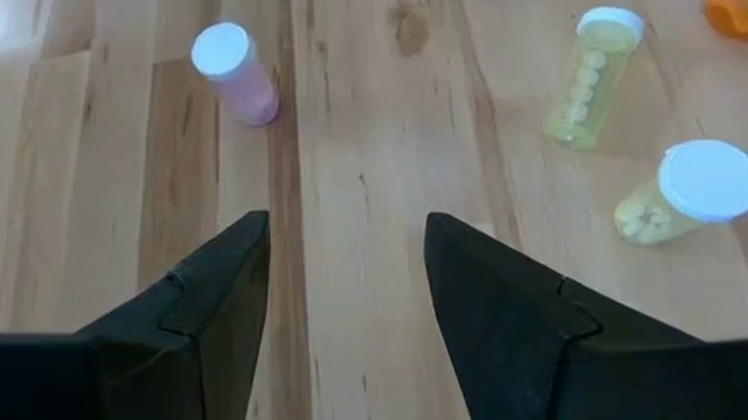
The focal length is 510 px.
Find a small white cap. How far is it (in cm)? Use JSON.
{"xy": [708, 170], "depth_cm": 15.9}
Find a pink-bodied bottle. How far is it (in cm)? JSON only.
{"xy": [222, 53], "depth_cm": 21.8}
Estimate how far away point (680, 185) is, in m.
0.161
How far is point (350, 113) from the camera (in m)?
0.261
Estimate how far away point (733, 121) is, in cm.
21.9
